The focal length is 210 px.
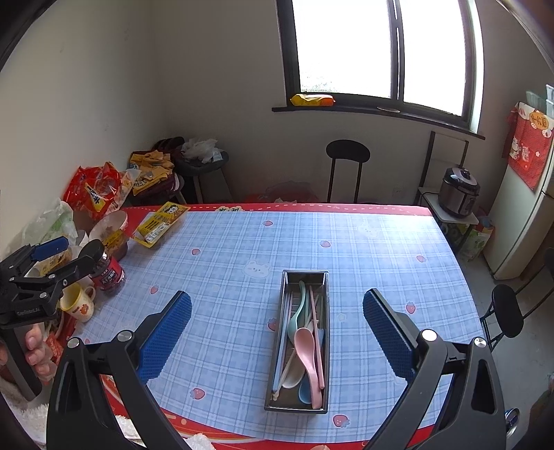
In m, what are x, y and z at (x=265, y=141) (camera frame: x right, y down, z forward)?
(-0.063, -0.554, 1.250)

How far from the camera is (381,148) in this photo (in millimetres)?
1168

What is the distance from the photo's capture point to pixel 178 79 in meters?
0.994

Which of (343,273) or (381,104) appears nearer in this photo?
(343,273)

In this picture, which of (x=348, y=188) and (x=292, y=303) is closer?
(x=292, y=303)

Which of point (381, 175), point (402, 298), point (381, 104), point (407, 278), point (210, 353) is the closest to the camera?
point (210, 353)

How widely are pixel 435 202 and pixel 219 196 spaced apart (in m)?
1.518

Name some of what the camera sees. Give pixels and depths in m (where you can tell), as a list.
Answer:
- pink spoon (306, 350): 0.319 m
- yellow box (160, 223): 0.611 m
- bowl (110, 221): 0.688 m
- green spoon (297, 313): 0.381 m
- blue checked tablecloth (242, 249): 0.559 m
- yellow mug (78, 303)

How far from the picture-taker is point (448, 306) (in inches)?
13.70

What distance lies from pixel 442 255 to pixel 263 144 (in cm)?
114.7

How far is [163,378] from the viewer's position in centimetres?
30.3

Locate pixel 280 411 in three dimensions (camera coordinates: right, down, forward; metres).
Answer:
(0.007, 0.275, 0.235)

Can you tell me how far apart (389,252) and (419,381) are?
0.519 meters

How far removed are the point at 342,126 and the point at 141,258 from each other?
1.217m

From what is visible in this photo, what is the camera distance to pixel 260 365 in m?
0.332

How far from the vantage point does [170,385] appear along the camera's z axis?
29.3cm

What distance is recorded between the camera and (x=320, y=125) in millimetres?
1145

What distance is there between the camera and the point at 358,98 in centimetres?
107.5
